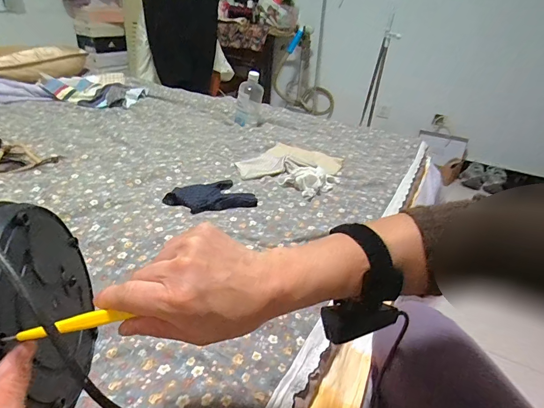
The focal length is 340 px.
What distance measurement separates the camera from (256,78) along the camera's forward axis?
3.356 ft

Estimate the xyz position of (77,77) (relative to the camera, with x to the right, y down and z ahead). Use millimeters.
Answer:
(-757, -492, 1339)

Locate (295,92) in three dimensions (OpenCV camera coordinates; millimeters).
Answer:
(186, -894, 2747)

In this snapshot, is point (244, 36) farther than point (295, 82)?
No

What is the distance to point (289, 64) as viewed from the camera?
2.630 meters

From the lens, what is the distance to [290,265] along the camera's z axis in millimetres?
272

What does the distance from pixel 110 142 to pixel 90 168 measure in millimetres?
188

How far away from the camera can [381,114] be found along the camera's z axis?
8.410ft

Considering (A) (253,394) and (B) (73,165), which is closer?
(A) (253,394)

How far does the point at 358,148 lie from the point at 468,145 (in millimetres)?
1938

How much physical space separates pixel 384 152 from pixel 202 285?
0.834 metres

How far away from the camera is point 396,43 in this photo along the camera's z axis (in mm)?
1776

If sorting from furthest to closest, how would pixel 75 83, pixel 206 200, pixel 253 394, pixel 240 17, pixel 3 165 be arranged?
pixel 240 17, pixel 75 83, pixel 3 165, pixel 206 200, pixel 253 394

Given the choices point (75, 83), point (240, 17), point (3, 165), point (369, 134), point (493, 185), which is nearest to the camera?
point (3, 165)

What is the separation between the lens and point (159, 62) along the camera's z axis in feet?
8.401

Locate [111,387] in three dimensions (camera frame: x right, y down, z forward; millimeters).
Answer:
(-157, 179, 335)

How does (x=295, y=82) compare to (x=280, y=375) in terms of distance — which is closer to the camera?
(x=280, y=375)

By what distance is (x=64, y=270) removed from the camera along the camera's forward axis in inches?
13.67

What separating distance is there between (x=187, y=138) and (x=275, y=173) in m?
0.323

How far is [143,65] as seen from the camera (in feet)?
7.513

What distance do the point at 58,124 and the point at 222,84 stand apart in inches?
63.90

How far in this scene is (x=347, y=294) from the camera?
0.283 m

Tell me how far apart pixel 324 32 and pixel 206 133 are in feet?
5.976
